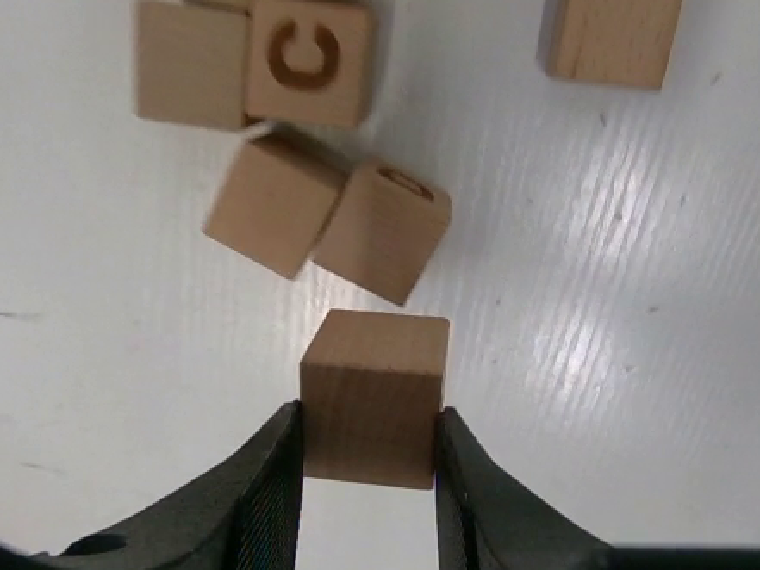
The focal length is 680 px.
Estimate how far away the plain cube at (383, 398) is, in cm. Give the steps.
True size: about 2.9 cm
Edges: (301, 390), (441, 404)
Size in pixels = sqrt((441 - 301)^2 + (404 - 390)^2) = 141 px
Depth = focal length * true size / size in pixels = 680 * 2.9 / 141 = 14.0 cm
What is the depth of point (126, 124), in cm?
21.0
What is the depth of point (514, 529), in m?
0.08
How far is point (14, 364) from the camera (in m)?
0.25
